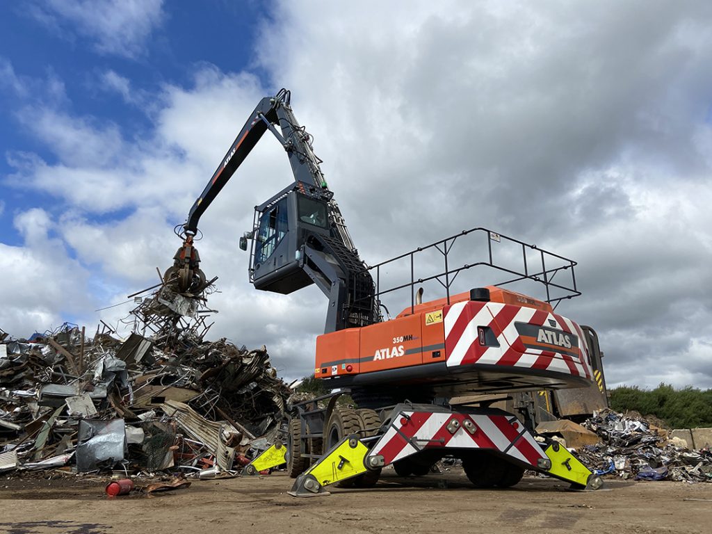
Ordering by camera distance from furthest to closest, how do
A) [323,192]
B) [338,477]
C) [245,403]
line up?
[245,403], [323,192], [338,477]

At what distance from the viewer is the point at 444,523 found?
4145 millimetres

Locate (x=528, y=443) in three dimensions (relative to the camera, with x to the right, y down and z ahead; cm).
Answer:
(225, 231, 703)

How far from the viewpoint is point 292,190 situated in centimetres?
1062

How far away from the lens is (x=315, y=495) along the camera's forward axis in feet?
19.7

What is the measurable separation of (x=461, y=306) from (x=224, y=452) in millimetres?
5980

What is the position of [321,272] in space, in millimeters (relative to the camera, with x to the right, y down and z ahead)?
(-623, 94, 9742)

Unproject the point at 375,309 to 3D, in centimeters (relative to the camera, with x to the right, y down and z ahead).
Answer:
(33, 69, 888)

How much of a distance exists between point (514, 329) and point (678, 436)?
8.74m

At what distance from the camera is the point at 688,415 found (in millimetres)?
20406

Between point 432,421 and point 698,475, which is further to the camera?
point 698,475

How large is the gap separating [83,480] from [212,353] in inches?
249

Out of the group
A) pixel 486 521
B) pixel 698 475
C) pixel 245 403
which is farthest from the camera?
pixel 245 403

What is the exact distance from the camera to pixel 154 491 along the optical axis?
639 cm

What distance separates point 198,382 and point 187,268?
4289 mm

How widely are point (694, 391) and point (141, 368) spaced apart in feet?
70.3

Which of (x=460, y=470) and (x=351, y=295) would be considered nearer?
(x=351, y=295)

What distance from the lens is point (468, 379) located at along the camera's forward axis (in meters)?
6.86

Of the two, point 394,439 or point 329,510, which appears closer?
point 329,510

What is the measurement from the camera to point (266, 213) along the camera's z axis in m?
11.3

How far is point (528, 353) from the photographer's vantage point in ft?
21.4

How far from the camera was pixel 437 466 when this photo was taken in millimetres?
11688

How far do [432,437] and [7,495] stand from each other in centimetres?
520
